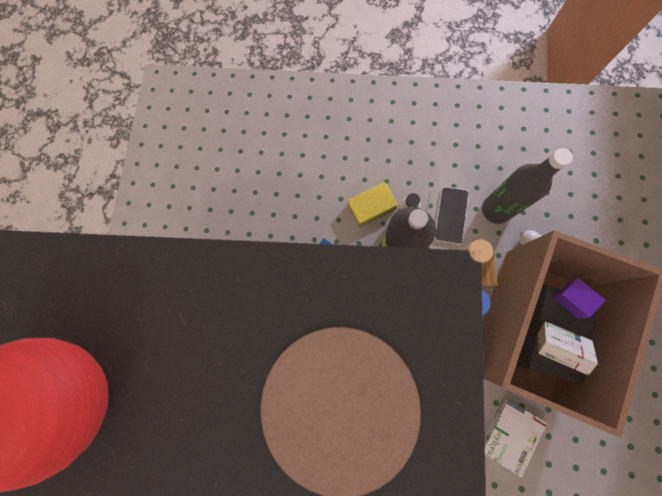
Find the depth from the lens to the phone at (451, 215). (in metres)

0.918m

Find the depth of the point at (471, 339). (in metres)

0.249m

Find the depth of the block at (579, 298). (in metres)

0.683m

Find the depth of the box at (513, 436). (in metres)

0.796m

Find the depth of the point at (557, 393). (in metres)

0.811m

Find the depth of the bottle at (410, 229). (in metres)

0.637m

